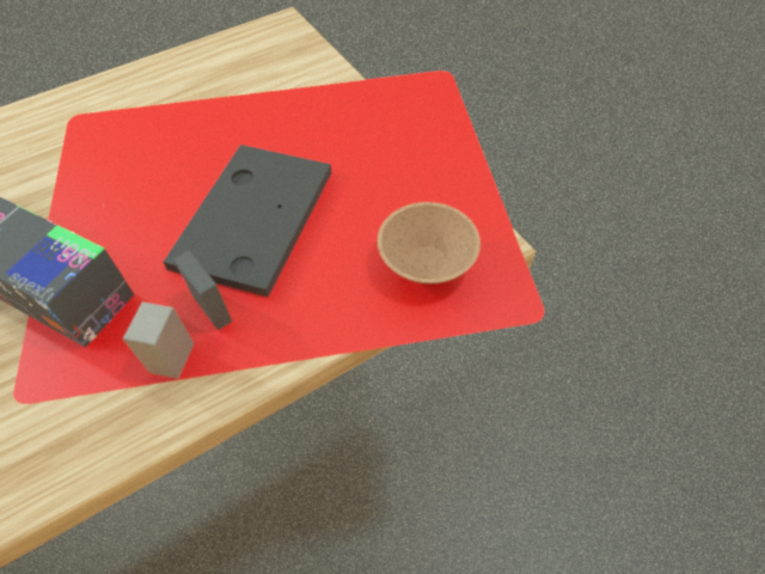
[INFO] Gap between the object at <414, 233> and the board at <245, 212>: 84 mm
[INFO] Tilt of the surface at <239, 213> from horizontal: 0 deg
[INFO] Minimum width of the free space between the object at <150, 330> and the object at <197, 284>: 22 mm
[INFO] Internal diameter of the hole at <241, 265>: 22 mm
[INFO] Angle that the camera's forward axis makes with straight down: 34 deg
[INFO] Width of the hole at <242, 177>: 23 mm
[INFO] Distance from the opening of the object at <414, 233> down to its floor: 31 mm
